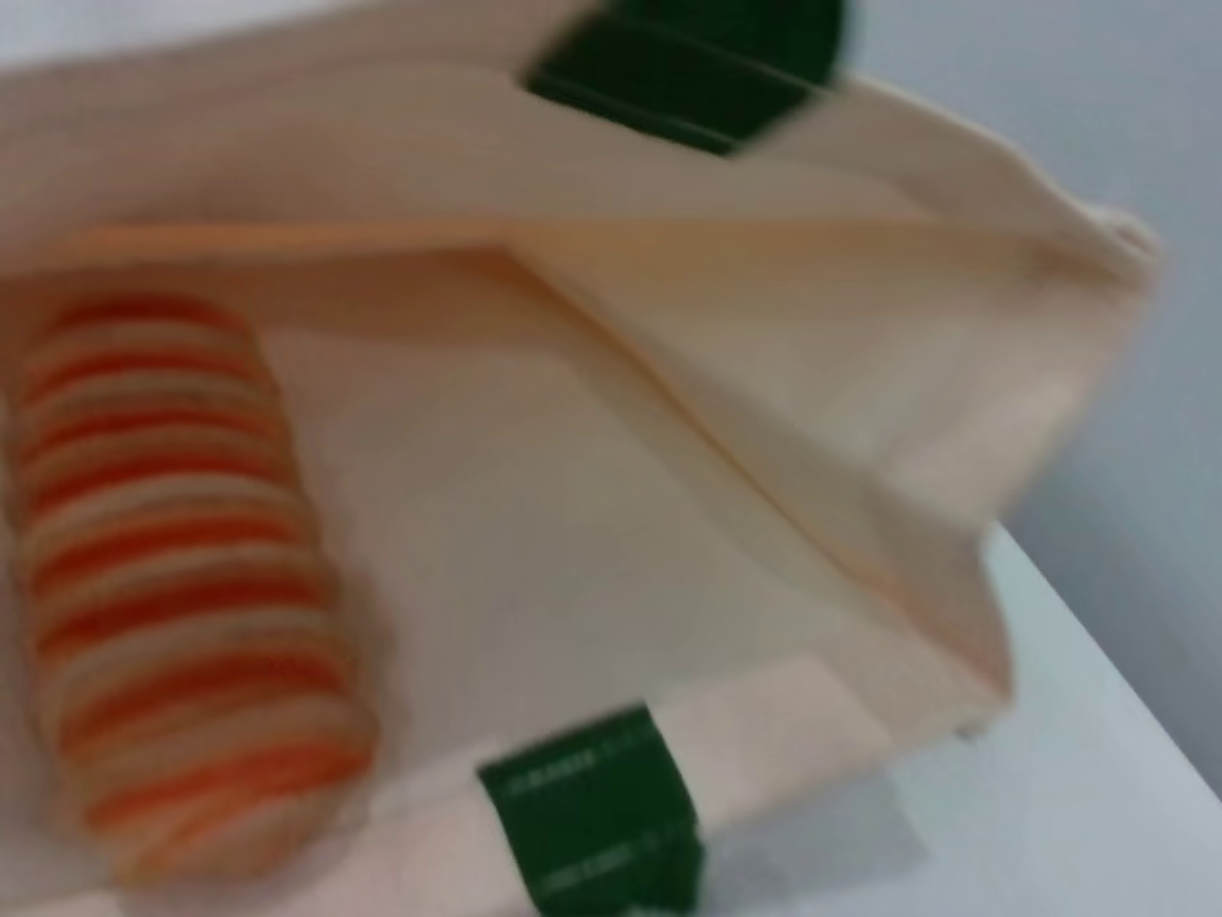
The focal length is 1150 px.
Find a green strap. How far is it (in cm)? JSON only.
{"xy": [592, 803], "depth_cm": 22.8}
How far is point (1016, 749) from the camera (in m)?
0.32
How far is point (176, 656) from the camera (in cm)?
20.9
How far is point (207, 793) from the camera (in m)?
0.20
